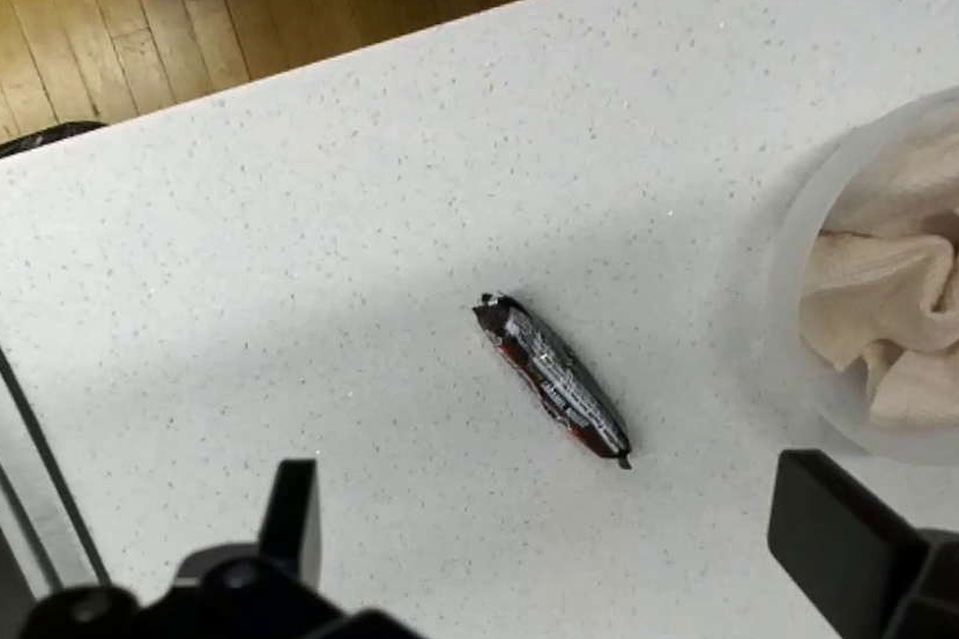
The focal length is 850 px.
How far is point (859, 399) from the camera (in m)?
0.496
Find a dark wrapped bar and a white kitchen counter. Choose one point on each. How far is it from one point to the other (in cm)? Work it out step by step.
Dark wrapped bar: at (552, 379), depth ≈ 49.3 cm
White kitchen counter: at (289, 357), depth ≈ 49.9 cm
Difference across the image ≈ 15.4 cm
Depth difference = 49.9 − 49.3 = 0.6 cm
Straight-line distance = √(difference across the image² + depth difference²) = √(15.4² + 0.6²) = 15.4 cm
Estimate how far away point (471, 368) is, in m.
0.509
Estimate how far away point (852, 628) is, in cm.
13.4
